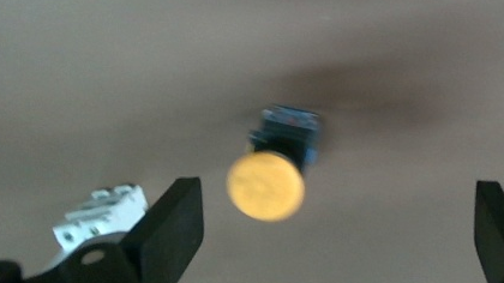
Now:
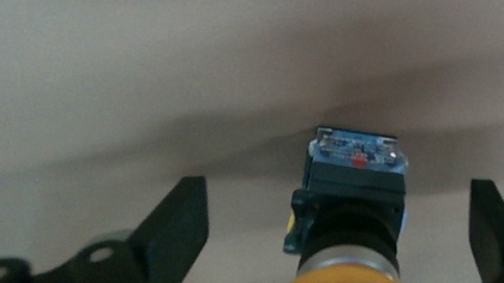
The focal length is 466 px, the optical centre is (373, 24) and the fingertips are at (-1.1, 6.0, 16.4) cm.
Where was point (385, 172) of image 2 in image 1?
[303, 127]
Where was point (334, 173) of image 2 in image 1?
[276, 125]
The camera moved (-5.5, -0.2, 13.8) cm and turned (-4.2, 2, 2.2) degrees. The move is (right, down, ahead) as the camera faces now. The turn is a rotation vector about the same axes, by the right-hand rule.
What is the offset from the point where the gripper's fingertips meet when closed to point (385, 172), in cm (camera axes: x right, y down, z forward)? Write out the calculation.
Same point in image 1: (303, 127)
Lens distortion: small
Corrected for the turn = (303, 127) rotated by (4.2, -2, -2.2) degrees = (291, 95)
Shift in x = 291 - 385 = -94 px
Pixels from centre = 291 - 373 = -82 px
Depth = (focal length × move right - pixels from centre × move ahead) / shift = (466 × (-5.5) - (-82) × 13.8) / (-94) = (-2563 - (-1131.6)) / (-94) = -1431.4 / (-94) = 15.2 cm
Right of the camera = (x - centre x) × depth / focal length = (385 - 373) × 15.2 / 466 = 0.4 cm
Down from the camera = (y - centre y) × depth / focal length = (172 - 24) × 15.2 / 466 = 4.8 cm
From the fingertips = (right, down, depth) - fingertips = (0.4, 4.8, 15.2) - (-1.1, 6.0, 16.4) = (1.5, -1.2, -1.2) cm
Between the fingers? maybe
